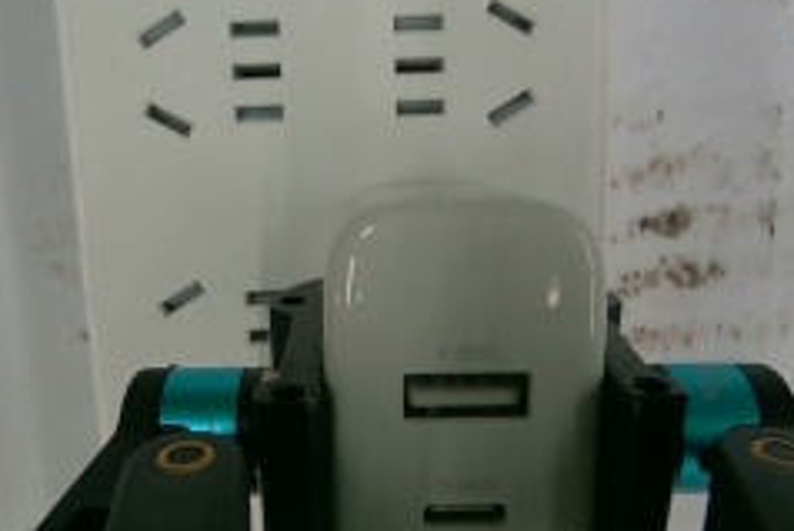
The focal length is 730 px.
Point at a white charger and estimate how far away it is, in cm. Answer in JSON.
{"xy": [465, 308], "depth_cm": 8.1}
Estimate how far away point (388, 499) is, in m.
0.085
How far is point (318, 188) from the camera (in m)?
0.117
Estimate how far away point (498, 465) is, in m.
0.084
